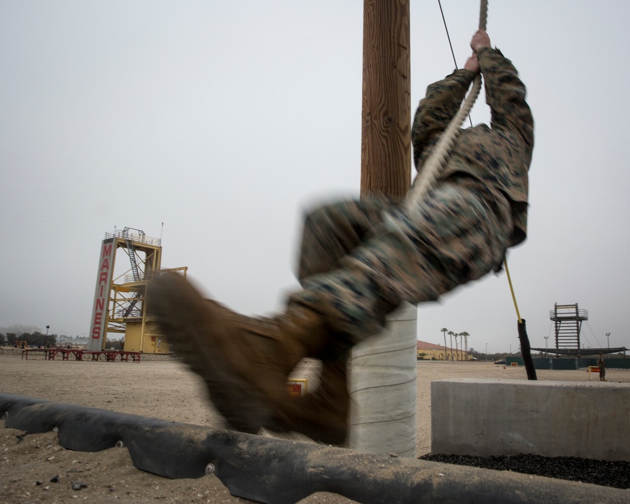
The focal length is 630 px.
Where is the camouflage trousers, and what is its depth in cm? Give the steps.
Position in the image: (399, 253)
Edge pixels: (289, 300), (510, 211)
Apparent span = √((510 − 289)² + (300 − 211)²) = 238 px
Real span ≈ 70.9 cm
Depth = focal length × real span ÷ apparent span = 630 × 70.9 ÷ 238 = 187.7 cm
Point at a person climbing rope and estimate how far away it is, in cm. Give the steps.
Position in the image: (368, 263)
Edge pixels: (213, 401), (532, 118)
Apparent span = √((532 − 213)² + (401 − 118)²) = 426 px
Real span ≈ 126.2 cm
Depth = focal length × real span ÷ apparent span = 630 × 126.2 ÷ 426 = 186.6 cm
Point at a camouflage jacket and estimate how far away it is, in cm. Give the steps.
Position in the image: (481, 140)
Edge pixels: (457, 72), (525, 236)
Apparent span = √((525 − 457)² + (236 − 72)²) = 178 px
Real span ≈ 69.8 cm
Depth = focal length × real span ÷ apparent span = 630 × 69.8 ÷ 178 = 247.0 cm
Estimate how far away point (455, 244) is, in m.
1.881
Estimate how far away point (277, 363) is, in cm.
173.5
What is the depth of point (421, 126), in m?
2.956
